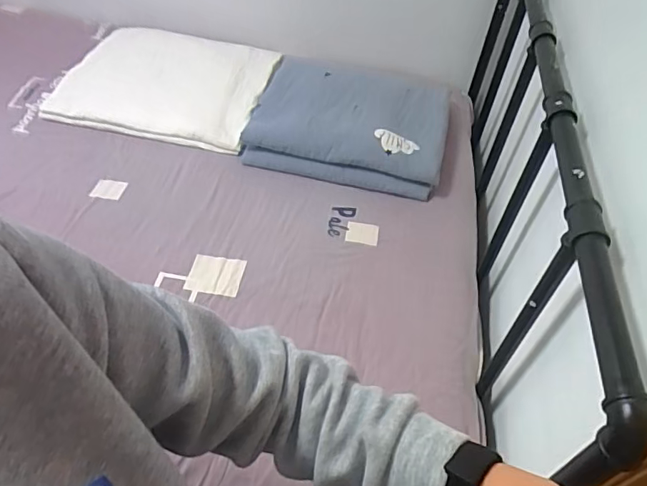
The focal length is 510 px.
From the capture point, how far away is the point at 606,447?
1.737 feet

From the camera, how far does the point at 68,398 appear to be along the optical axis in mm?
241

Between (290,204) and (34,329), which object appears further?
(290,204)

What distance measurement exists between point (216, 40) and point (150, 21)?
0.884 ft

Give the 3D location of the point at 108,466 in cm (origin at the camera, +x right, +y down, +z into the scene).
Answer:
(-11.1, 11.5, 26.0)

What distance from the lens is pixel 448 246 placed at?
125.7 cm

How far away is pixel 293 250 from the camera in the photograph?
50.81 inches

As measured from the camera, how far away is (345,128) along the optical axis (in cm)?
135.0

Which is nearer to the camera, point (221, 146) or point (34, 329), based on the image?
point (34, 329)

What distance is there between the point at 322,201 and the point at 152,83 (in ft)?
2.275

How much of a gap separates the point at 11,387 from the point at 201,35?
5.710 feet

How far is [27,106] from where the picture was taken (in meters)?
1.531

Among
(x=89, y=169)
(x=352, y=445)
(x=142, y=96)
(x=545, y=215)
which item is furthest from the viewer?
(x=142, y=96)

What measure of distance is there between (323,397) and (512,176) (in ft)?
3.944

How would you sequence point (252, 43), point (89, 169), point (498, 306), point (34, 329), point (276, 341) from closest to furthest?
1. point (34, 329)
2. point (276, 341)
3. point (498, 306)
4. point (89, 169)
5. point (252, 43)

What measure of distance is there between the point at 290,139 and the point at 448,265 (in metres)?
0.537

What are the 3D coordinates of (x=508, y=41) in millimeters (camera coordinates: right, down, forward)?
(546, -593, 1490)

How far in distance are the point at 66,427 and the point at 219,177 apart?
121.9 cm

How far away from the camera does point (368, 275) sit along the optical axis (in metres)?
1.227

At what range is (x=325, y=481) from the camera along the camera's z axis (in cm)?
36.7

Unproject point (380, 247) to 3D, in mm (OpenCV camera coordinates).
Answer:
(147, 12, 1293)

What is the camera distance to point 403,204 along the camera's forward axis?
1.374 m

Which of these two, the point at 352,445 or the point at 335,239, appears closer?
the point at 352,445
